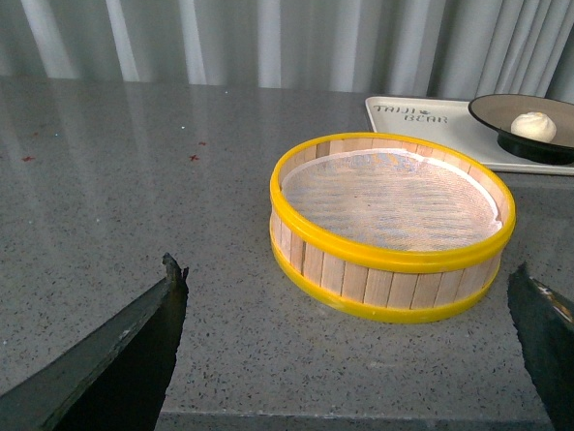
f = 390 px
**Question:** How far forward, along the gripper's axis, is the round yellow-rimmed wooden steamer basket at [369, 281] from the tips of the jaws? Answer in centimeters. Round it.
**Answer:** 14

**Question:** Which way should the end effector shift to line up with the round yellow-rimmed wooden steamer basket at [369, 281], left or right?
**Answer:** right

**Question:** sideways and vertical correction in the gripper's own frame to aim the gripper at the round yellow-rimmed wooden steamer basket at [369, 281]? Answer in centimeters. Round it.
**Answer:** right: 3 / down: 12

